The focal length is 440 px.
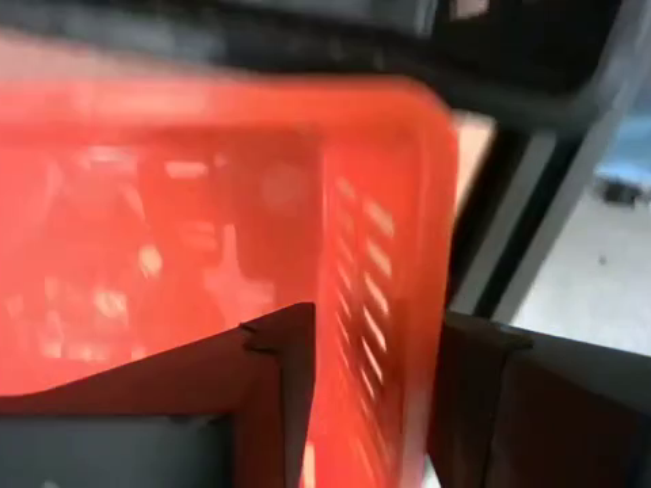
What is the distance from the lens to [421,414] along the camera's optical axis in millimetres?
86

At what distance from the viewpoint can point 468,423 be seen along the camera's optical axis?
7.4 centimetres

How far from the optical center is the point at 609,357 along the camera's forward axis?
0.203ft

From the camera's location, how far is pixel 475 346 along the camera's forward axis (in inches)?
2.80

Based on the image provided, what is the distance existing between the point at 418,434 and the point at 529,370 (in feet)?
0.12

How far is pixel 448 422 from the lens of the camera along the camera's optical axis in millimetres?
81

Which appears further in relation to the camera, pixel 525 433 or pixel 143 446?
pixel 525 433

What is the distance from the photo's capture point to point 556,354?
0.204 feet

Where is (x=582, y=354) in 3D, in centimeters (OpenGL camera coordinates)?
(3.6, -1.6, -6.3)

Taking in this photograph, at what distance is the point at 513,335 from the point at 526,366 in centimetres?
1.2

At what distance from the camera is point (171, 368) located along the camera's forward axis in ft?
0.18

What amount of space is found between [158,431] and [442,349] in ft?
0.19

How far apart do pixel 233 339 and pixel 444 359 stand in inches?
1.51

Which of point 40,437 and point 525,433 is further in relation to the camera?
point 525,433

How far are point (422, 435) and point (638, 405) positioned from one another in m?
0.05

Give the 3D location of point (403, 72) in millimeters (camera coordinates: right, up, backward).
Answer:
(17, 37, -95)

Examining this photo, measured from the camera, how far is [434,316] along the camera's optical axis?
81 millimetres

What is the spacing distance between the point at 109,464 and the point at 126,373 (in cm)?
1.6

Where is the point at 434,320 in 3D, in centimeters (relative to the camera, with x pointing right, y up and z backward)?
(2.0, -1.4, -8.1)

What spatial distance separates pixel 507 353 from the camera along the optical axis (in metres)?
0.06
